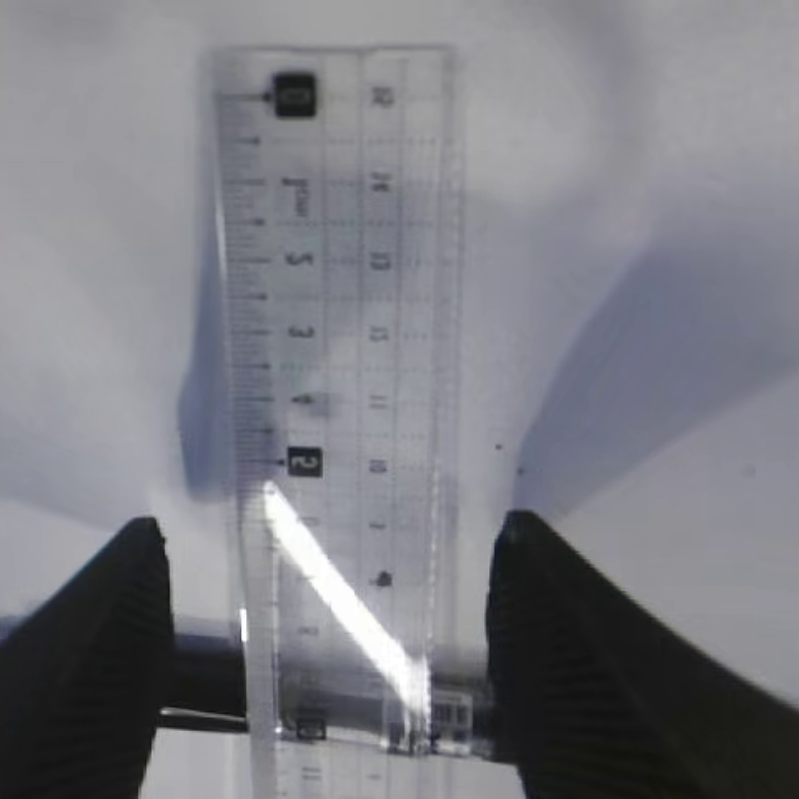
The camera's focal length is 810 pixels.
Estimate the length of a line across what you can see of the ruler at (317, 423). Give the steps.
True size ~ 3.3 cm
Edges: (232, 426), (455, 420)
Size in pixels = sqrt((455 - 232)**2 + (426 - 420)**2) = 223 px
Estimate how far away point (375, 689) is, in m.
0.14
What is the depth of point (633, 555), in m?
0.13
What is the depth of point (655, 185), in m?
0.10
